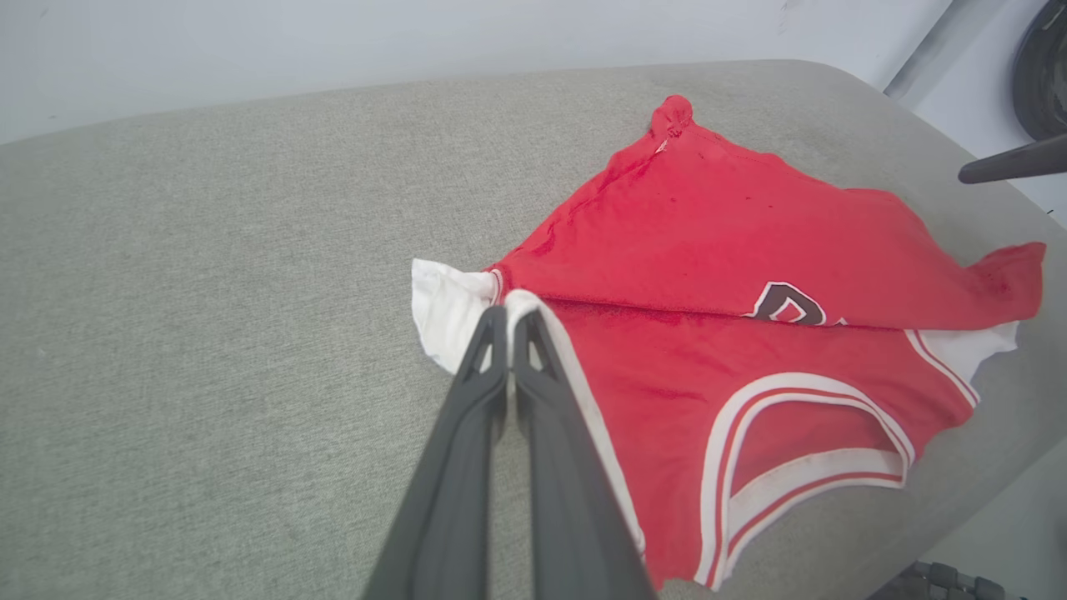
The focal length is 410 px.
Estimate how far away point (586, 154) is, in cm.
34.7
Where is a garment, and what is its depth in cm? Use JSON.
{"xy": [783, 330], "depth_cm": 26.0}
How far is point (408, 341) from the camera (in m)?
0.23
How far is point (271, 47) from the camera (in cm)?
48.6
